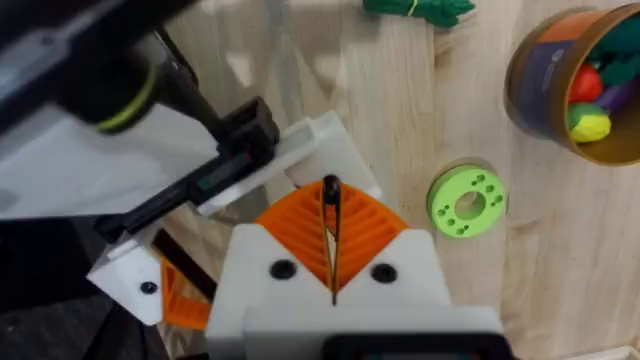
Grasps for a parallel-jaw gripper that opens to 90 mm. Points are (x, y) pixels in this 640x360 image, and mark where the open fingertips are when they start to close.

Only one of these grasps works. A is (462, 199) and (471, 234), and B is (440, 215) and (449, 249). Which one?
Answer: A

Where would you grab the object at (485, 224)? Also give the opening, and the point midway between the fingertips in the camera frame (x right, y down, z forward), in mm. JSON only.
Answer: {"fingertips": [[429, 230], [461, 199]], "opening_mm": 53, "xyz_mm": [144, 49, 437]}

